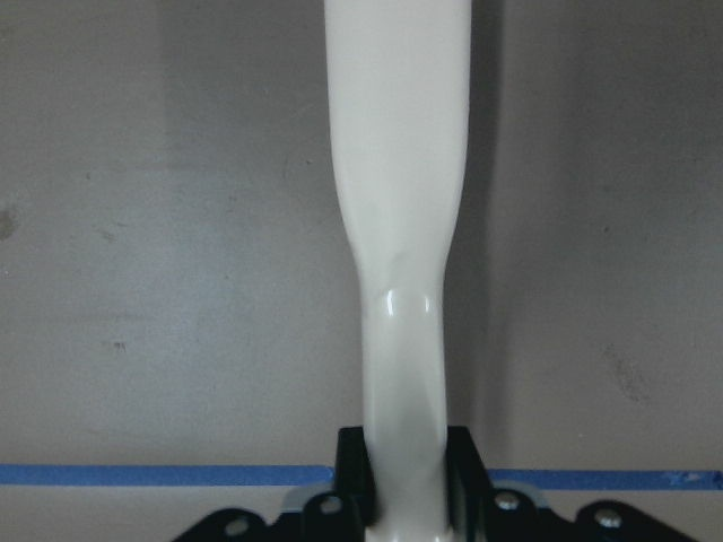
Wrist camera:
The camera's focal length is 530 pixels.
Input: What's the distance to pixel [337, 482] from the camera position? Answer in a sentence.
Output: In this image, the depth of pixel [337, 482] is roughly 12.6 cm.
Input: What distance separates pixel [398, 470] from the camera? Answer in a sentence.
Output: From where the picture was taken, pixel [398, 470] is about 14.3 cm away.
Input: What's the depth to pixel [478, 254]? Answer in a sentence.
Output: The range from the camera to pixel [478, 254] is 20.8 cm.
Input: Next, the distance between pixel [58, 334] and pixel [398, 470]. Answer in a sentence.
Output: The Euclidean distance from pixel [58, 334] to pixel [398, 470] measures 15.0 cm.
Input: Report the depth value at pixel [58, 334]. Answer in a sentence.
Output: In this image, the depth of pixel [58, 334] is roughly 20.9 cm.
